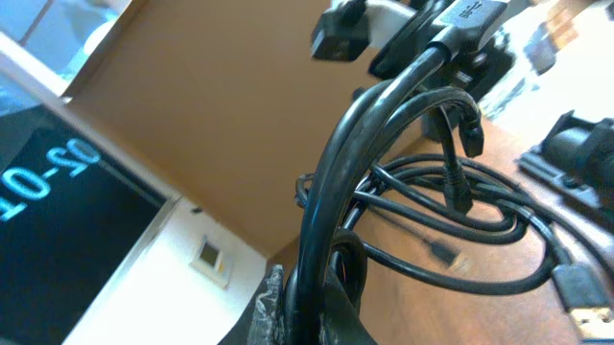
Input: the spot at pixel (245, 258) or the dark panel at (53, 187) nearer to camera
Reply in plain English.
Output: Going with the dark panel at (53, 187).
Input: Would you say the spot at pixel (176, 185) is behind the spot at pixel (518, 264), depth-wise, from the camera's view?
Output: yes
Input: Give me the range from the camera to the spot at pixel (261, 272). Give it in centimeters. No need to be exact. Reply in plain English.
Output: Approximately 105 cm.
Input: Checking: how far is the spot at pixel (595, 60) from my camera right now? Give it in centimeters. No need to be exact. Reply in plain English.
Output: About 180 cm.
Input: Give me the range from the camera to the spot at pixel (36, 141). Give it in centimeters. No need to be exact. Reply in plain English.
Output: It's 78 cm away.
